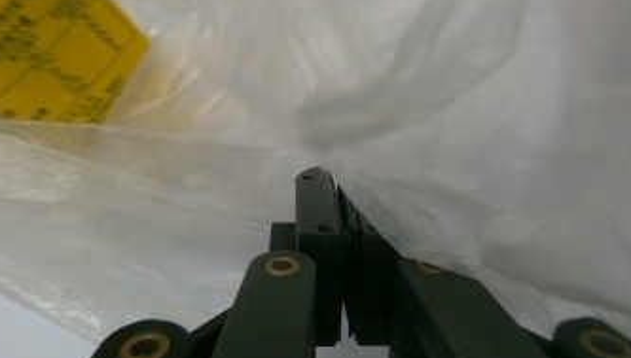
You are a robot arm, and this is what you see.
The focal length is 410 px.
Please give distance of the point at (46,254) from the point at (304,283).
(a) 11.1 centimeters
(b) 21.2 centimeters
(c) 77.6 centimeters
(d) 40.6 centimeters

a

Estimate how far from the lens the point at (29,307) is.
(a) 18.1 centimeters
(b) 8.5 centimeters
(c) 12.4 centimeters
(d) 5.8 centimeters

c

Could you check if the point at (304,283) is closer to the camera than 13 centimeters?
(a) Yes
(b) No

a

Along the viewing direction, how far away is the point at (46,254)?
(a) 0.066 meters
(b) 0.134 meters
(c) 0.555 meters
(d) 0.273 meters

b

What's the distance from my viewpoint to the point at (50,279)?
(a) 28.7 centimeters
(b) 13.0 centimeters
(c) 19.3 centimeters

b

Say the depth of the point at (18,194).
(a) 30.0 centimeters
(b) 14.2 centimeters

b

